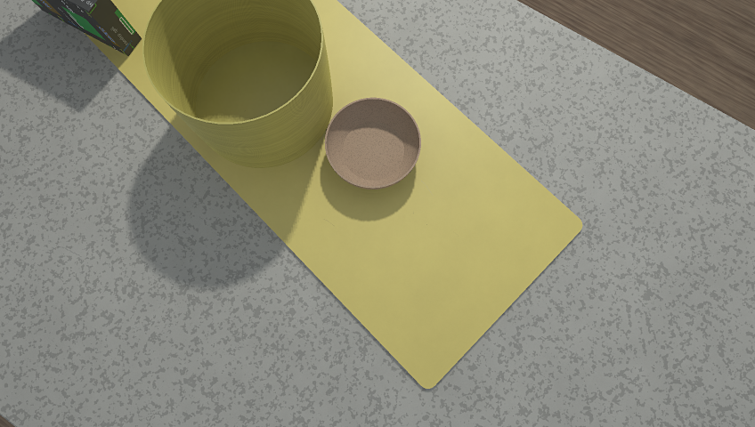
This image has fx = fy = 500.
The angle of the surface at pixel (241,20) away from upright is 2 deg.
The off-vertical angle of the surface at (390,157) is 90 deg.
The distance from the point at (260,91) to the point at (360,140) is 4.5 in.
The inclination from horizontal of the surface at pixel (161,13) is 90 deg.
